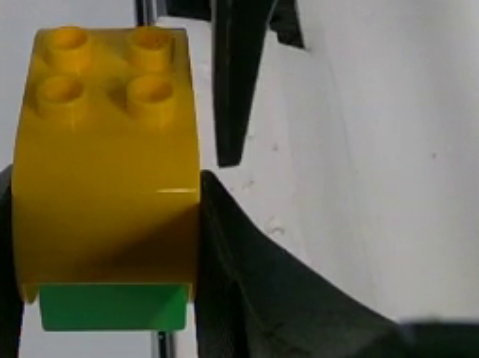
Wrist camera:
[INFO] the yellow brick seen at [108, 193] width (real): 3.1 cm.
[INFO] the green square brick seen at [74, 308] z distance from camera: 13.8 cm.
